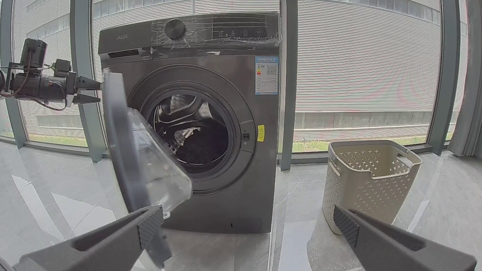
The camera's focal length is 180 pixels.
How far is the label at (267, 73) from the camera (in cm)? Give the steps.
Real size: about 10.8 cm
Edge pixels: (267, 56), (267, 94)
Size in pixels = 94 - 56 = 38 px
Distance = focal length * real size / size in pixels = 180 * 10.8 / 38 = 51.2 cm
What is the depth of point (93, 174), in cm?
105.0
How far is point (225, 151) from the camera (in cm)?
62.4
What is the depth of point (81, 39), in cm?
100.7
